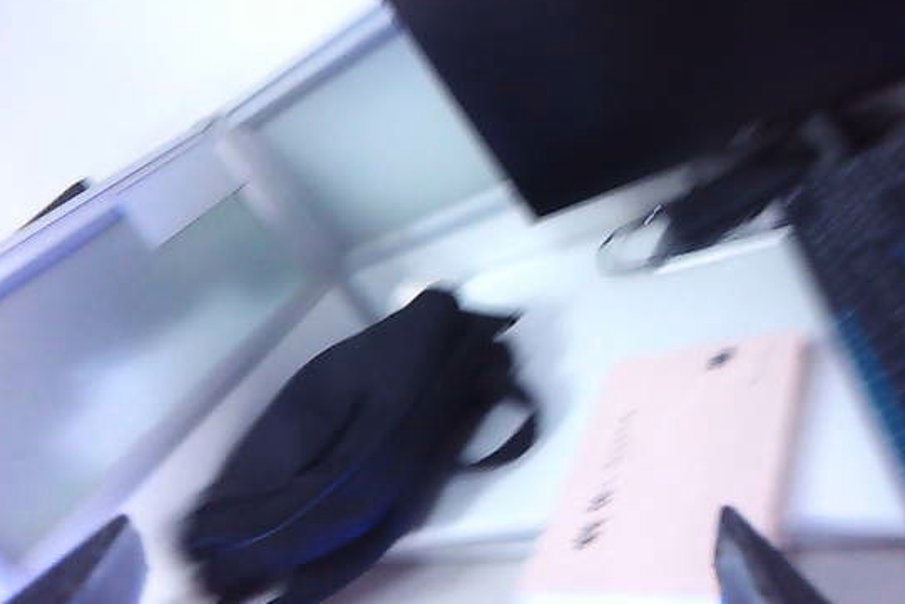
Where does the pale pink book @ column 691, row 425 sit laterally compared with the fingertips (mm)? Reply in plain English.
The left-right offset of the pale pink book @ column 691, row 425 with respect to the end effector is 129mm right.
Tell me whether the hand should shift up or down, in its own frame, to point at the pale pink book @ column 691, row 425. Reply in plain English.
For pointing at the pale pink book @ column 691, row 425, the required vertical shift in gripper coordinates is down.
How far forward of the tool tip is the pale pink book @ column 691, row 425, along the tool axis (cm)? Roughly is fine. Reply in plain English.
The pale pink book @ column 691, row 425 lies ahead of the gripper tips, along the gripper axis, by 31cm.
